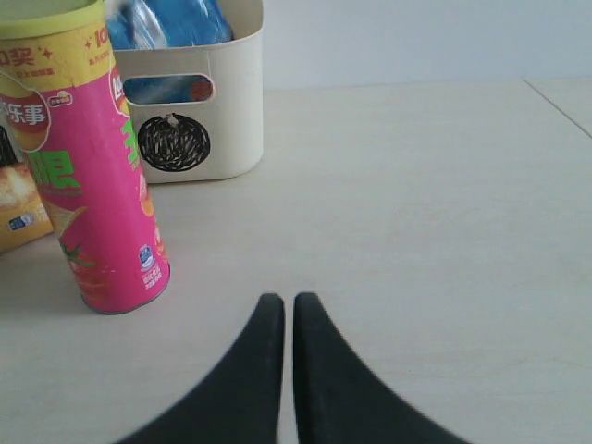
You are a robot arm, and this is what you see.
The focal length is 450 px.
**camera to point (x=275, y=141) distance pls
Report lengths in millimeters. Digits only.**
534

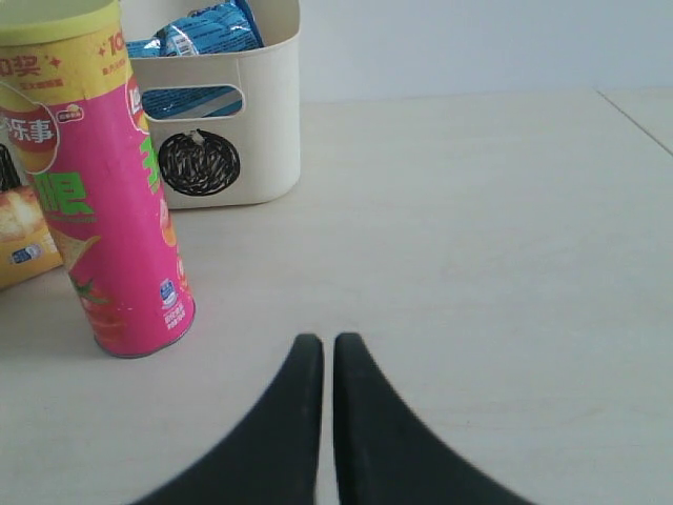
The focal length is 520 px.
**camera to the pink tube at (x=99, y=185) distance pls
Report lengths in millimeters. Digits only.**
261

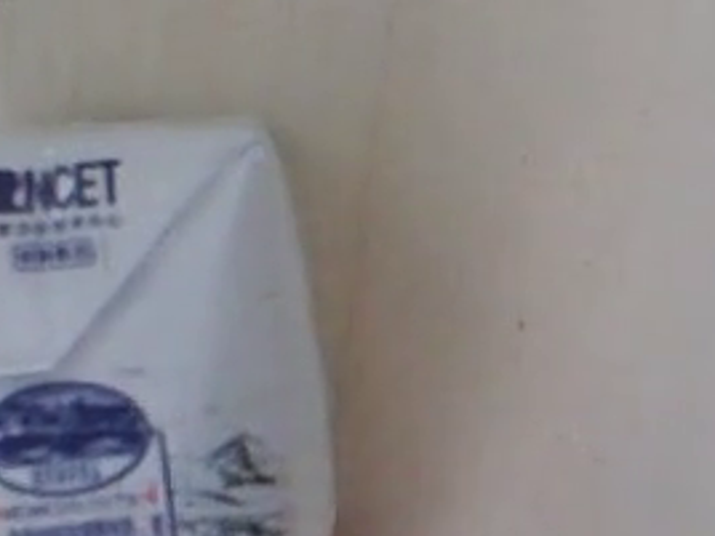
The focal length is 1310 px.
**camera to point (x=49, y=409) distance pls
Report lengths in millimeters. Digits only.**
120

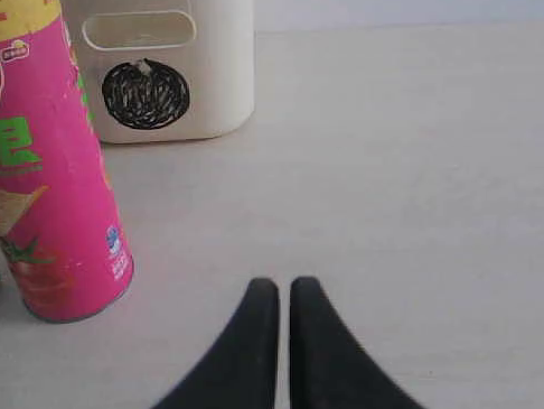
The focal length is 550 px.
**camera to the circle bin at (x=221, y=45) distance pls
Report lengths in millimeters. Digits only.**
415

